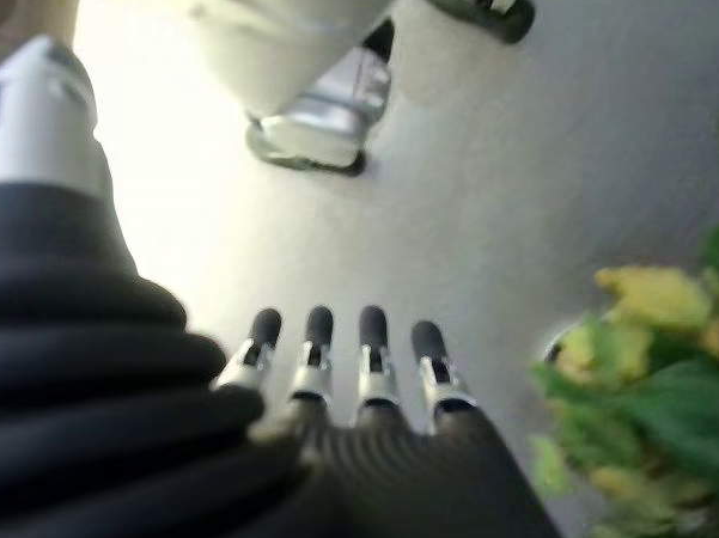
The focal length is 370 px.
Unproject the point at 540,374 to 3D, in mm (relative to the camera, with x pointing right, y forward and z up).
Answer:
(220, 501, -130)

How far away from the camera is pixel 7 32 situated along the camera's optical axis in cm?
34.1

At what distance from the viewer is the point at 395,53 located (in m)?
0.57

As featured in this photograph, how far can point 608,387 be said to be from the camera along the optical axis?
48.8 centimetres

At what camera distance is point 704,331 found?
390 millimetres

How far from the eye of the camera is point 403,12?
56.5 centimetres

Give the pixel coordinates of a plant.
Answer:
(653,393)

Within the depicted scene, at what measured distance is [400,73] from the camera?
0.58 meters

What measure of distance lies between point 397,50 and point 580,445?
58.5cm

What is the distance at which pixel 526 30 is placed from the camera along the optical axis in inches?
23.09

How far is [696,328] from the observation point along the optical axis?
394 millimetres

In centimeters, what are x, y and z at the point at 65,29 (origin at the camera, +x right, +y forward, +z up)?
(-32.4, 38.6, 26.4)
